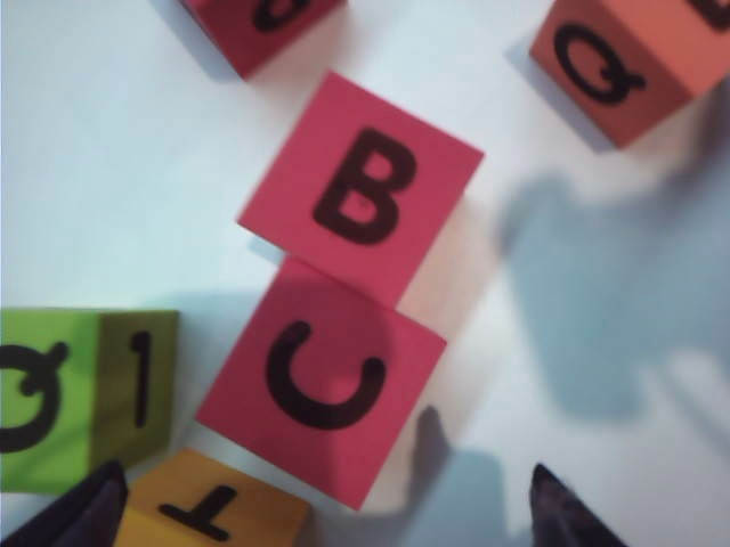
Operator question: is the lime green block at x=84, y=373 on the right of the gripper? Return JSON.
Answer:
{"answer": false}
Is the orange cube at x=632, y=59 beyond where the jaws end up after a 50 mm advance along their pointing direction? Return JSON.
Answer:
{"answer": true}
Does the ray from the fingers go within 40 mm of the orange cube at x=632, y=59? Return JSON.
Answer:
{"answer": false}
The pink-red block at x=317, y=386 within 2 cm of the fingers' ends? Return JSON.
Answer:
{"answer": false}
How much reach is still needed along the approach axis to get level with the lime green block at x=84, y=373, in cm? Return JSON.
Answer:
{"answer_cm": 4.7}
